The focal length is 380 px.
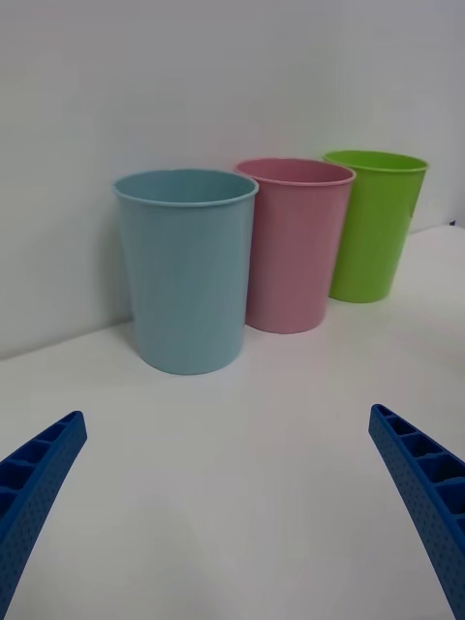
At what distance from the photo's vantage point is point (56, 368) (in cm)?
49.1

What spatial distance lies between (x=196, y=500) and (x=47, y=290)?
329mm

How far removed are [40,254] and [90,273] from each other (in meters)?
0.069

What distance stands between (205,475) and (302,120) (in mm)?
531

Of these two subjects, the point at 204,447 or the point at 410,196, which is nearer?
the point at 204,447

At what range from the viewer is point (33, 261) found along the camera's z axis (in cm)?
47.1

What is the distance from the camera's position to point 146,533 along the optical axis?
1.016 feet

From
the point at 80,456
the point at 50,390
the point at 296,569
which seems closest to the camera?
the point at 296,569

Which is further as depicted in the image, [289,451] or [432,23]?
[432,23]

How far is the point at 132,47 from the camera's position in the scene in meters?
0.423

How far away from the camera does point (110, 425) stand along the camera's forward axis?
415 mm

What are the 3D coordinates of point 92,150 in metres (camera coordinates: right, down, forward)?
(-0.165, -0.192, 0.450)

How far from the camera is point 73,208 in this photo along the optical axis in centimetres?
46.9

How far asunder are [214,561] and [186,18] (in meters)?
0.554

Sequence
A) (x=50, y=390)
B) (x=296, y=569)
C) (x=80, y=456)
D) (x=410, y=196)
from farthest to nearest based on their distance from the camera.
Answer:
(x=410, y=196), (x=50, y=390), (x=80, y=456), (x=296, y=569)

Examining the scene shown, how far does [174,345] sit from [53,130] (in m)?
0.278

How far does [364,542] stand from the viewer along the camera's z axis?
30.0 cm

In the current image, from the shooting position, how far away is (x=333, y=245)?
1.716ft

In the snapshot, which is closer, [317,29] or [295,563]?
[295,563]

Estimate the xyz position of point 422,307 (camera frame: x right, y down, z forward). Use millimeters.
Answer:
(326, -7, 645)

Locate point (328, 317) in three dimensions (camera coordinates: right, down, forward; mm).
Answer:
(159, 9, 620)

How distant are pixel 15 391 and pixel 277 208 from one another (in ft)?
1.276

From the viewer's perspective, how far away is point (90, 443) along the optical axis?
394mm
